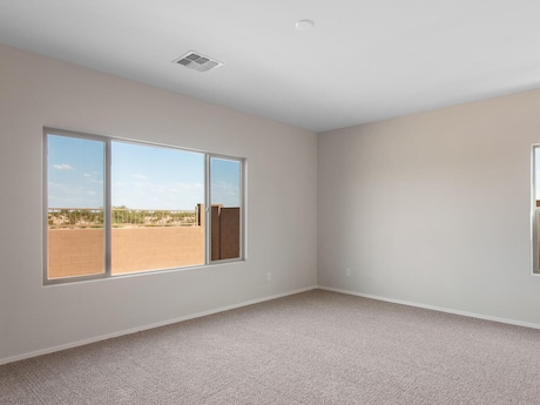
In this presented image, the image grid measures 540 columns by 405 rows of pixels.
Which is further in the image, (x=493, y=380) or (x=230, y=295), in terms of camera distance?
(x=230, y=295)

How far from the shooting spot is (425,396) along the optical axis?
7.74 ft

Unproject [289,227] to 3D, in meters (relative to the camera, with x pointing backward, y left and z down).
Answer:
(-5.60, -0.31, 0.39)

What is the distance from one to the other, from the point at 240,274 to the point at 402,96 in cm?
304

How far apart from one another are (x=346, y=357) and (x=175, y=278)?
7.06 feet

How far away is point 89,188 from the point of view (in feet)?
12.1

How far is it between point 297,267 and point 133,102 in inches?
131

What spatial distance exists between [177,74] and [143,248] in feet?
6.19

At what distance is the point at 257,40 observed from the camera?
9.87 ft

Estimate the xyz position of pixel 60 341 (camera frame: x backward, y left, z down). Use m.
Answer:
(-3.35, 1.89, 1.26)

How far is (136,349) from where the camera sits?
3331 mm

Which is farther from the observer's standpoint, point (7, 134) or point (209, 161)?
point (209, 161)

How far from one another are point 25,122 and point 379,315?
165 inches

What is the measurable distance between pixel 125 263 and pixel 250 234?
5.61ft

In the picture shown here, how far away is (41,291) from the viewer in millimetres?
3273

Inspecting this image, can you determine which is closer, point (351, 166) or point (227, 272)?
point (227, 272)

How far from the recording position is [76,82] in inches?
141

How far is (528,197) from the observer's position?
3860 millimetres

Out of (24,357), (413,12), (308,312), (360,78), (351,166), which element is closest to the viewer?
(413,12)

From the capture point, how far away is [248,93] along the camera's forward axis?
4.27 metres

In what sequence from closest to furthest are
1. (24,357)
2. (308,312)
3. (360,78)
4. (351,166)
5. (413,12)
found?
(413,12)
(24,357)
(360,78)
(308,312)
(351,166)

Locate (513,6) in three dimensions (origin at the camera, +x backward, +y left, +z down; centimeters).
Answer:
(-238, -164, -132)

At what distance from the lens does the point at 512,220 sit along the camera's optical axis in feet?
13.0
